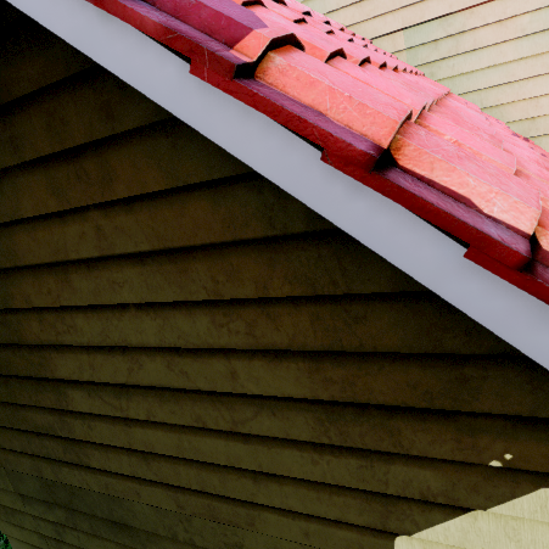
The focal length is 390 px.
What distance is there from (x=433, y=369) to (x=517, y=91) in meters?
5.09

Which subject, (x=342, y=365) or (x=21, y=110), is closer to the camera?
(x=342, y=365)

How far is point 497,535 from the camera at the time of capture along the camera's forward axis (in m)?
1.62

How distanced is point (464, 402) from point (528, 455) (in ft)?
0.97

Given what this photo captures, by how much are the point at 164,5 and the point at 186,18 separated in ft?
0.26

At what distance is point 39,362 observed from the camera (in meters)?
2.55

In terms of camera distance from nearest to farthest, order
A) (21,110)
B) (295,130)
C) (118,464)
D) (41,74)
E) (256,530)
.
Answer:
(295,130) → (41,74) → (21,110) → (256,530) → (118,464)

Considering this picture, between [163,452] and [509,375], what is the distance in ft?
6.35

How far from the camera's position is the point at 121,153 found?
160 centimetres

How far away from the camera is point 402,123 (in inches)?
39.4

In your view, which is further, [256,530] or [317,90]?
[256,530]

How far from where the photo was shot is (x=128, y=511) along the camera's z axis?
9.43 ft

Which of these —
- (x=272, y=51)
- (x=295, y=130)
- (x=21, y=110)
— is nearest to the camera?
(x=295, y=130)

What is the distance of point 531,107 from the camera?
15.9ft

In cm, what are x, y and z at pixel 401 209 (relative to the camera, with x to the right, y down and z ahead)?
(31, -16, 93)

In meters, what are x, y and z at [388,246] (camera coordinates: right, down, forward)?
(0.30, -0.07, 0.98)

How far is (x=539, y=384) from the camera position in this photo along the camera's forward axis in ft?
4.19

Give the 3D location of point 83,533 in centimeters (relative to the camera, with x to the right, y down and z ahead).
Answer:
(-155, 211, 338)

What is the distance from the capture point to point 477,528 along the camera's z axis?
1650mm

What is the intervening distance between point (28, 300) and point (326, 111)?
2100mm

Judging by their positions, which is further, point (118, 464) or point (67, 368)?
point (118, 464)

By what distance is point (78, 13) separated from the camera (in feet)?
3.51

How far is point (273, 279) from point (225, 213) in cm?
32
